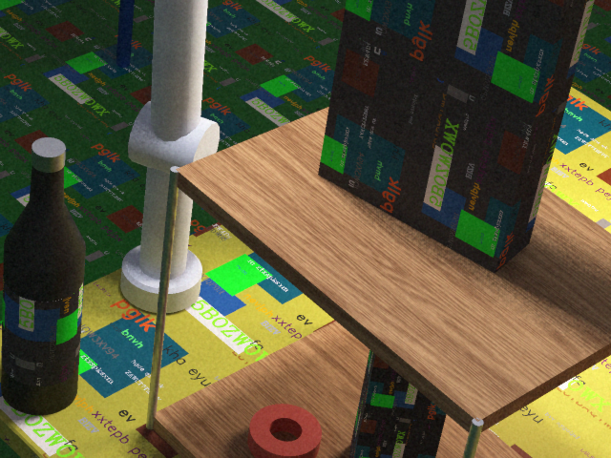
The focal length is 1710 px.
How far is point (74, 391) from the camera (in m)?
1.699
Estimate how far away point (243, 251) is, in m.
1.919
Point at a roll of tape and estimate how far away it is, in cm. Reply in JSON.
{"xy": [286, 423], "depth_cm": 167.7}
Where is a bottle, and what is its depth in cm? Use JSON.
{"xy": [42, 293], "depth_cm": 158.3}
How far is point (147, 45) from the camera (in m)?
3.470
